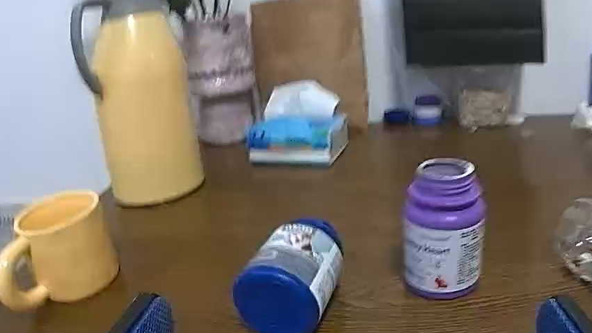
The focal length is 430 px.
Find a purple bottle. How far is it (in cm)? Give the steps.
Pixel: (444, 210)
Opposite edges: (444, 158), (444, 299)
Span in the image = 299 - 158 = 141 px
Physical span ≈ 10.9 cm
Distance = focal length × physical span / span in the image = 430 × 10.9 / 141 = 33.2 cm
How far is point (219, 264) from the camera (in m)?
0.396
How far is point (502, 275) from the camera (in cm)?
34.8
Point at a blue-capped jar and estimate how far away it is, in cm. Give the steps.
Pixel: (284, 289)
Opposite edges: (251, 258), (330, 295)
Span in the image = √((330 - 251)² + (295 - 258)²) = 87 px
Physical span ≈ 5.9 cm
Distance = focal length × physical span / span in the image = 430 × 5.9 / 87 = 29.2 cm
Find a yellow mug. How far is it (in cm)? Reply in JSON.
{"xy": [63, 229], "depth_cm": 31.3}
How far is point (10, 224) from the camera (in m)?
0.972
